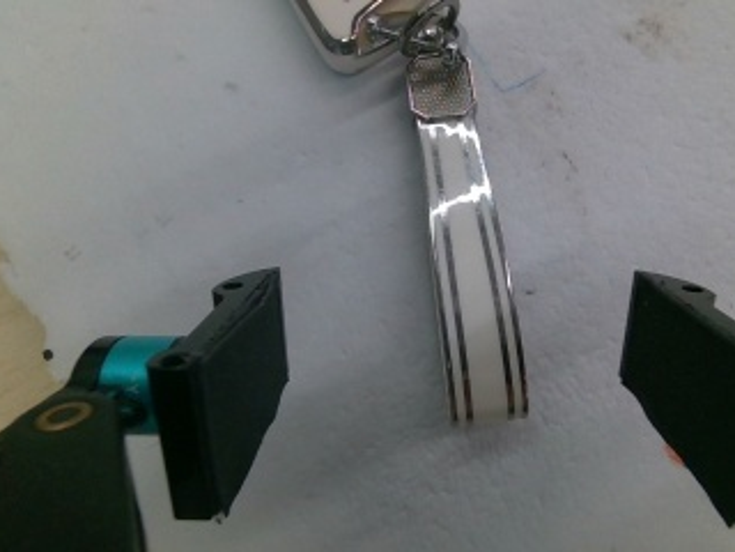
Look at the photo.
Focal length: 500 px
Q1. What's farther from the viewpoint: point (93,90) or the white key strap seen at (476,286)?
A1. Point (93,90)

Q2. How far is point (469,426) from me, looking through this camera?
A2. 4.9 inches

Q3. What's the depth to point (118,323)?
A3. 5.4 inches

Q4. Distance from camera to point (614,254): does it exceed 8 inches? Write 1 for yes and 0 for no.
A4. 0

